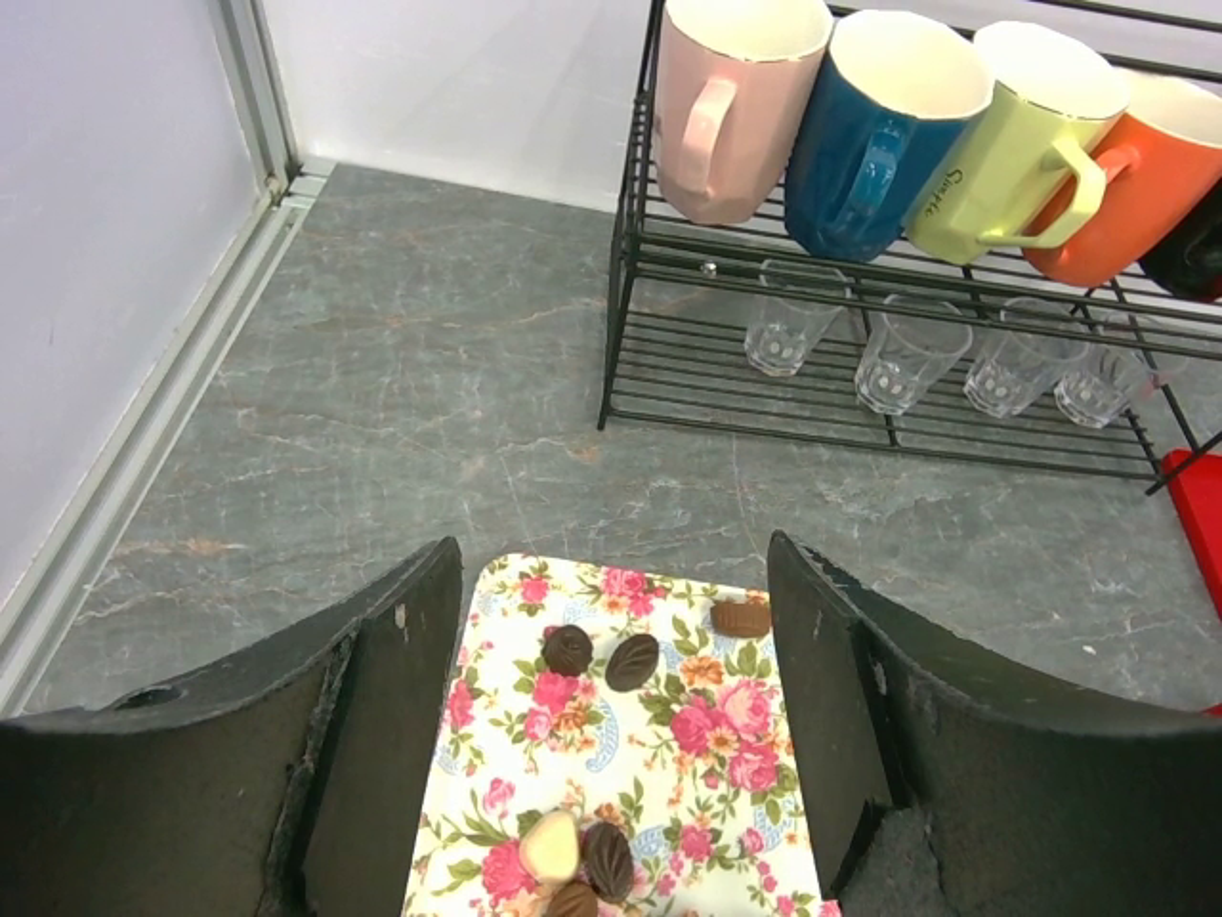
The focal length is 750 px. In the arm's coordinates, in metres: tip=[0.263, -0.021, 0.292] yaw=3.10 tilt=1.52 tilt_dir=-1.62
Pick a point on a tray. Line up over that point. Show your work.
Tray: at (680, 759)
Going straight down, the gripper lands at: (540, 824)
Error right in the picture ≈ 0.074 m
Error up in the picture ≈ 0.036 m
Picture right, in the arm's axes = (cos(yaw), sin(yaw)) = (cos(3.10), sin(3.10)) = (-0.999, 0.042)
Picture up, in the arm's axes = (-sin(yaw), cos(yaw)) = (-0.042, -0.999)
Move = error right × picture right + error up × picture up = 0.074 × (-0.999, 0.042) + 0.036 × (-0.042, -0.999) = (-0.075, -0.033) m
New position = tip + move = (0.263, -0.021) + (-0.075, -0.033) = (0.188, -0.054) m
Length of the move = √((-0.075)² + (-0.033)²) = 0.082 m
Lined up to begin with (within 0.02 m)? 0.082 ≥ 0.02, so no
